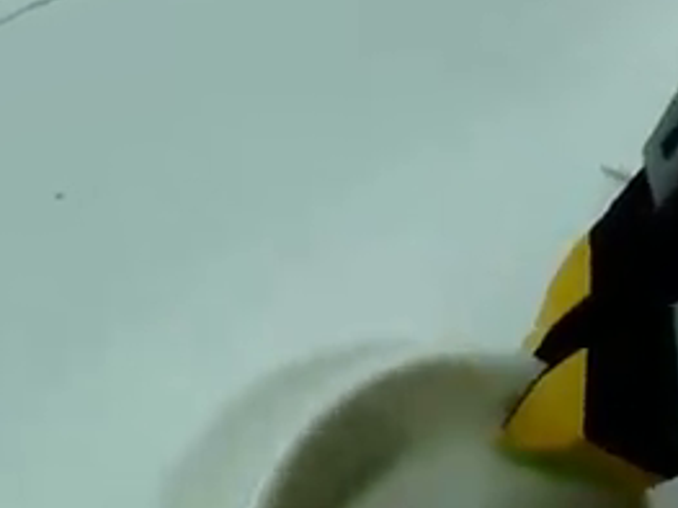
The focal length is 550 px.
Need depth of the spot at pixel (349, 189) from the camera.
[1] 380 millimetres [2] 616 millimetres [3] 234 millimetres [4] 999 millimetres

[3] 234 millimetres

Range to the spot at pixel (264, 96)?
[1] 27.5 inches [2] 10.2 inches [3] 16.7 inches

[2] 10.2 inches

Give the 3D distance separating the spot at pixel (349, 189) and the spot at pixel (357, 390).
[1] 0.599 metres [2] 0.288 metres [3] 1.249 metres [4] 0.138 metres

[4] 0.138 metres

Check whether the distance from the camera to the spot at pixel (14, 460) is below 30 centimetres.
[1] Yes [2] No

[1] Yes

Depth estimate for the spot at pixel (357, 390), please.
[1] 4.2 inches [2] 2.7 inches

[1] 4.2 inches

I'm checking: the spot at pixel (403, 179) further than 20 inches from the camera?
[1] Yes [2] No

[2] No

